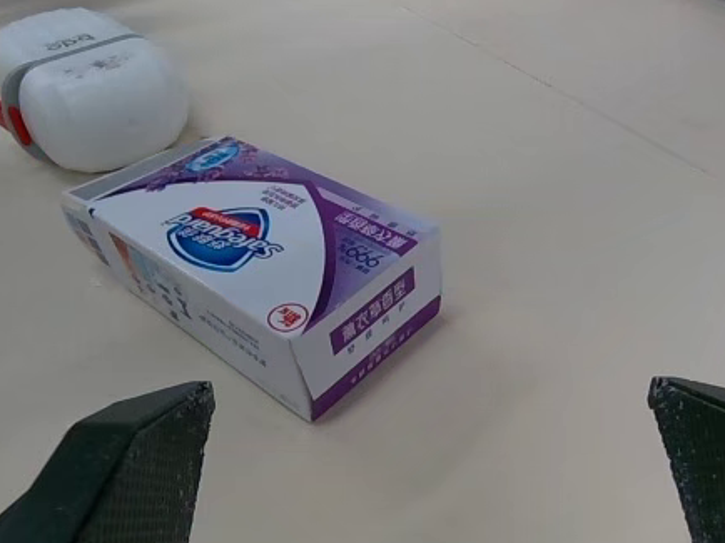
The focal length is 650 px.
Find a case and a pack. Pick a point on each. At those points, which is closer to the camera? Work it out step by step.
Case: at (87, 86), depth ≈ 24.9 cm
Pack: at (261, 261), depth ≈ 18.0 cm
Depths: 18.0 < 24.9
Closer: pack
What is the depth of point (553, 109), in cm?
29.0
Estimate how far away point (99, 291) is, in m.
0.221
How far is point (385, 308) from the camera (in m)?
0.181
